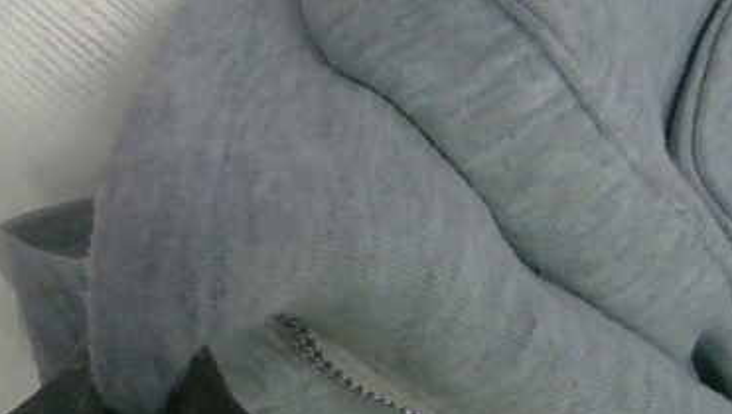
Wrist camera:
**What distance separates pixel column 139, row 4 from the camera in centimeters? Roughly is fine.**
Close to 25 centimeters.

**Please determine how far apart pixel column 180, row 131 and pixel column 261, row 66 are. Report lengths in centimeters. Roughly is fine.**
~3 centimeters

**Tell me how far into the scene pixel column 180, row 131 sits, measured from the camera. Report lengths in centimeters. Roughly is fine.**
15 centimeters, roughly.

